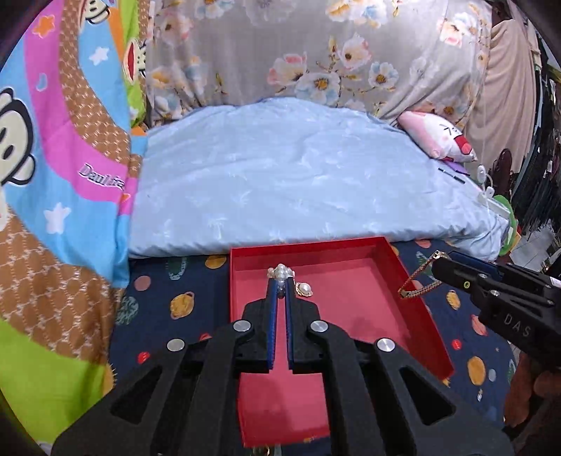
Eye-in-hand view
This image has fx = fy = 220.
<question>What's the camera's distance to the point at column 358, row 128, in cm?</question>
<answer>Approximately 84 cm</answer>
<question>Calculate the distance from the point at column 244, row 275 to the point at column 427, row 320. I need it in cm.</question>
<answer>Approximately 27 cm</answer>
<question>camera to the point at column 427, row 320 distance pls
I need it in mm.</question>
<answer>Approximately 214 mm</answer>
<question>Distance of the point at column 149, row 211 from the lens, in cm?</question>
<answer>Approximately 34 cm</answer>
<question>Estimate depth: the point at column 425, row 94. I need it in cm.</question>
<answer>Approximately 78 cm</answer>
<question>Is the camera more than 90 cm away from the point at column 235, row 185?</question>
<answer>No</answer>
